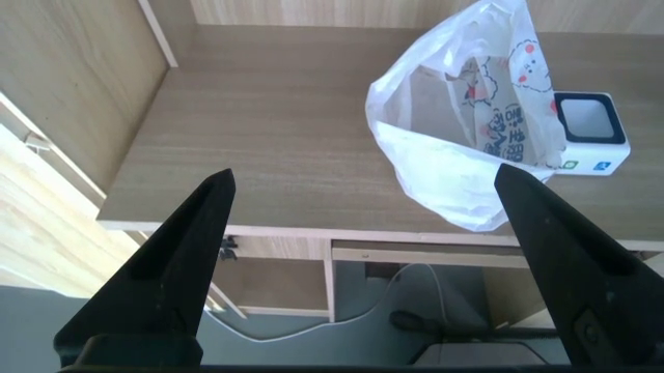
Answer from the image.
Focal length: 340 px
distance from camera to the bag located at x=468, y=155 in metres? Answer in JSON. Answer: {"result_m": 0.386}
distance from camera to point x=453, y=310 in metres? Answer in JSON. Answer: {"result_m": 1.069}
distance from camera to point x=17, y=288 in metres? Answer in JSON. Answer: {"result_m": 1.186}
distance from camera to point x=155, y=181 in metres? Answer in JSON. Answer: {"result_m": 0.494}
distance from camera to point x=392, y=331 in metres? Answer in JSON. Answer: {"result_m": 1.041}
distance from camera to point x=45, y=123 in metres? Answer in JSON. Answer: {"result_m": 0.412}
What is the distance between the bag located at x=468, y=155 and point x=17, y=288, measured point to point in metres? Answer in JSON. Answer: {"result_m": 1.506}
